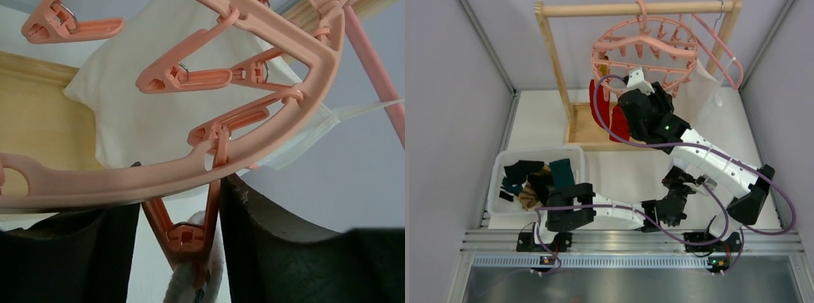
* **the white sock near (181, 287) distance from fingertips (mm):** 57
